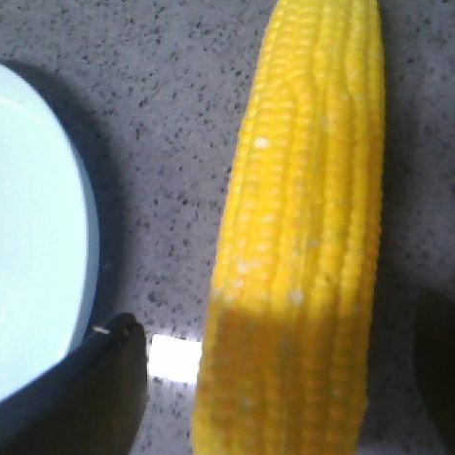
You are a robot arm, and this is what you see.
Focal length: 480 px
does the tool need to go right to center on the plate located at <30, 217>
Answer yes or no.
no
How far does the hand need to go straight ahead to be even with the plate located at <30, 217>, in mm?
93 millimetres
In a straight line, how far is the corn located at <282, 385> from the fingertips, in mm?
13 millimetres
